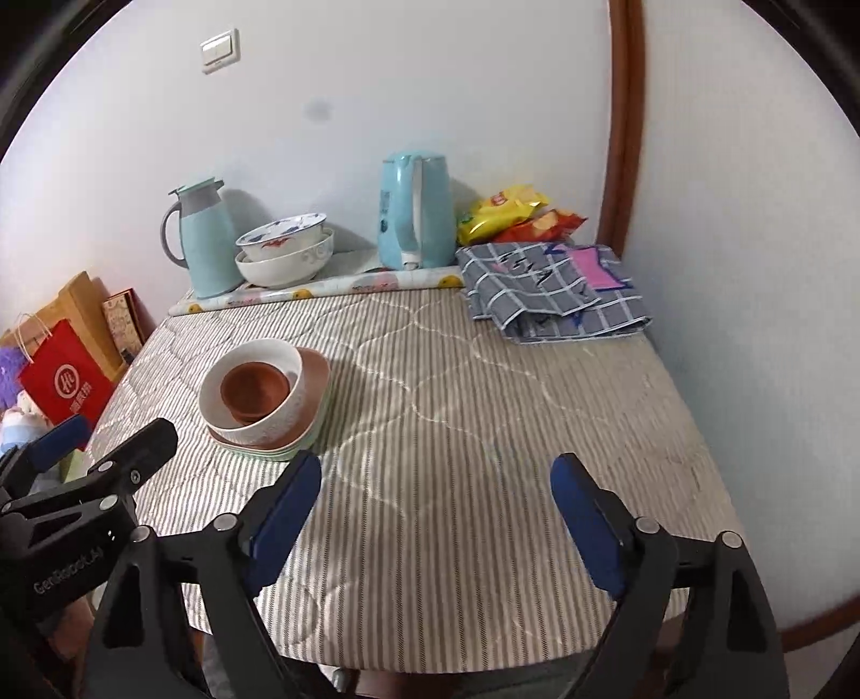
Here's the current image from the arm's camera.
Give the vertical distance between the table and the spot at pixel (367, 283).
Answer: about 2.0 centimeters
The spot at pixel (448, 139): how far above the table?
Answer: about 22.1 centimeters
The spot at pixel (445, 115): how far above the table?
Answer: about 27.1 centimeters
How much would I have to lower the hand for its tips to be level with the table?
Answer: about 16.7 centimeters
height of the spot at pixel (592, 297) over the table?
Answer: about 3.7 centimeters
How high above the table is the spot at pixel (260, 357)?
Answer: about 6.4 centimeters
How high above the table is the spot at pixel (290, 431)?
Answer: about 4.0 centimeters
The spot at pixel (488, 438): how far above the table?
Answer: about 0.0 centimeters
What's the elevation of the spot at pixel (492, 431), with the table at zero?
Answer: about 0.0 centimeters
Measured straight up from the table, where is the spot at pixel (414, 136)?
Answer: about 23.1 centimeters
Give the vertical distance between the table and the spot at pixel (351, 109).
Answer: about 30.2 centimeters
